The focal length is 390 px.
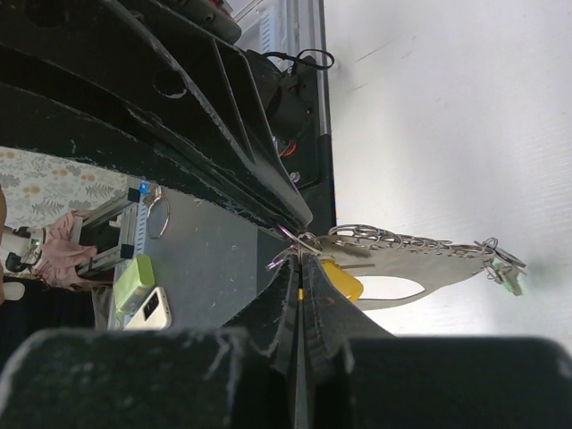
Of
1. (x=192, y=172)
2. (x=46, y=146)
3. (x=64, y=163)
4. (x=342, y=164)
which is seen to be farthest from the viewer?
(x=64, y=163)

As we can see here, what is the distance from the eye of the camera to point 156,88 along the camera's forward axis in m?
0.103

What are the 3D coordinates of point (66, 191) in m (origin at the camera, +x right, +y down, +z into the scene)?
(-1.314, -0.136, 2.372)

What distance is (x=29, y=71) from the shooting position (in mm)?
90

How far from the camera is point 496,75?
0.355 m

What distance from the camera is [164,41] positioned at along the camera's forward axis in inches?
4.79

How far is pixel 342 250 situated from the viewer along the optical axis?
17.6cm

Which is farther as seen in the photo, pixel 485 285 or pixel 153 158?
pixel 485 285

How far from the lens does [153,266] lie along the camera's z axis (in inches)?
28.62

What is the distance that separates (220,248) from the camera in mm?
596

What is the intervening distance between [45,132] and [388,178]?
356 millimetres

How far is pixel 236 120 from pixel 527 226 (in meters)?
0.277

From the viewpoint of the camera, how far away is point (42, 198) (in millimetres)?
2288

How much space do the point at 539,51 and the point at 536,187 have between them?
127 millimetres

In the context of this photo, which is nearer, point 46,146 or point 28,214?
point 46,146

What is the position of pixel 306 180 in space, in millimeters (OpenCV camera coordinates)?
(26, -43, 493)

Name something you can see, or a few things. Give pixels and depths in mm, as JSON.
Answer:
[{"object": "green-headed key", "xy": [508, 280], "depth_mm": 297}, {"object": "green box", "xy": [131, 280], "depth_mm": 718}, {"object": "phone", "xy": [155, 308], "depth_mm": 664}]

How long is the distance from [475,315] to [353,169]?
0.682 ft
